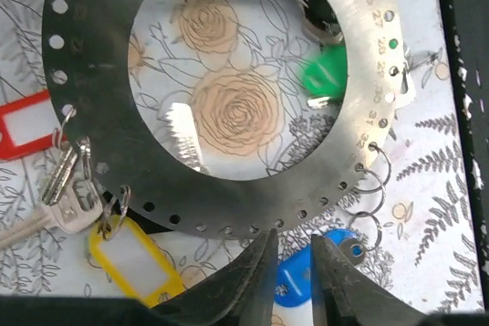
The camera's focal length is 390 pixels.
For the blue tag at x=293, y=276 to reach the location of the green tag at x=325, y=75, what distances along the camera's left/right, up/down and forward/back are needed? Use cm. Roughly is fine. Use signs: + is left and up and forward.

(-1, 9, 0)

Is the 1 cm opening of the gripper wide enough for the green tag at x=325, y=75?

No.

